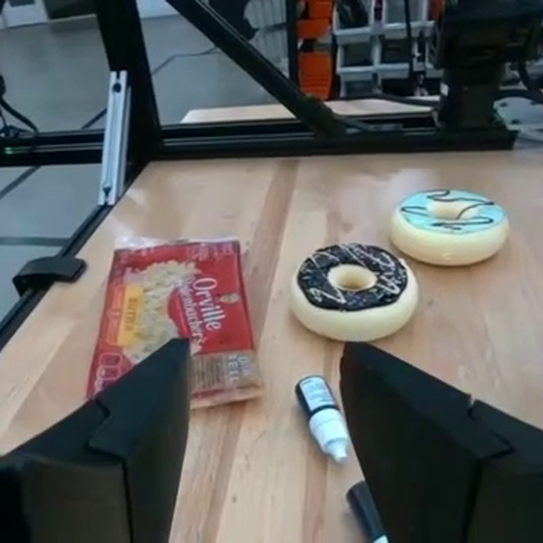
Reading this photo right to left, which comes first, the chocolate donut at x=353, y=290 or the popcorn packet at x=171, y=315?
Answer: The chocolate donut.
If the chocolate donut at x=353, y=290 slides right in the image, does the sideways gap between it and the popcorn packet at x=171, y=315 get smaller?
Answer: No.
